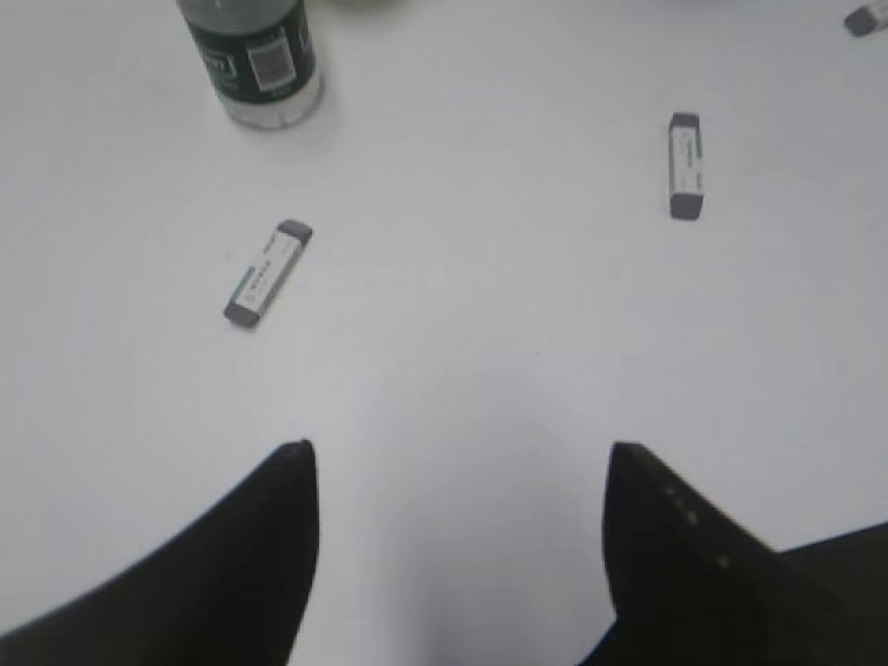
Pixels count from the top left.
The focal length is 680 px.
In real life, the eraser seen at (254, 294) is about 0.062 m long.
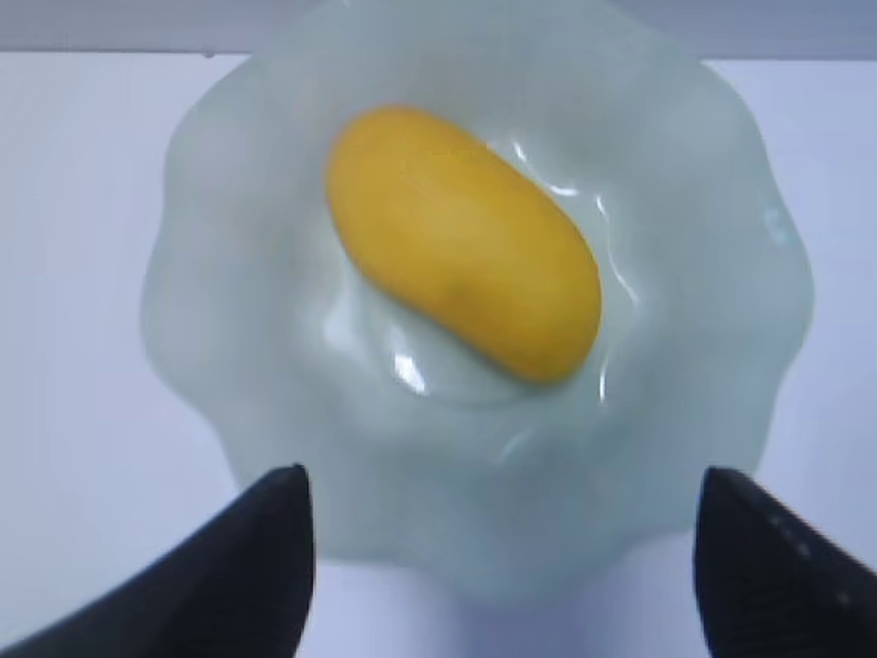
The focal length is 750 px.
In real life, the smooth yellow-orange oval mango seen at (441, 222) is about 0.110 m long.
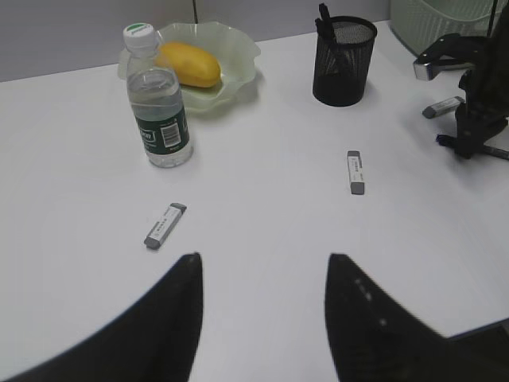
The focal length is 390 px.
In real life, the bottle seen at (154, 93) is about 0.172 m long.
